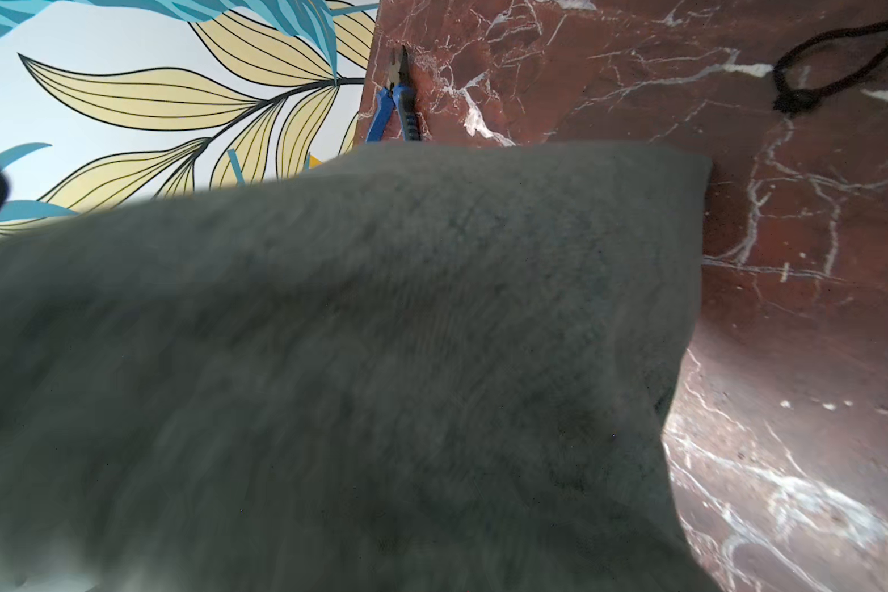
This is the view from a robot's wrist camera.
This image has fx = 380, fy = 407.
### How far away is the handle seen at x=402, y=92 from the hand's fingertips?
383mm

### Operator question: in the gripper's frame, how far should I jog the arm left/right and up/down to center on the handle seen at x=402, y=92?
left by 24mm and up by 49mm

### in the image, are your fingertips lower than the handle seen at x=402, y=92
yes

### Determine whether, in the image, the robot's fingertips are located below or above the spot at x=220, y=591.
above

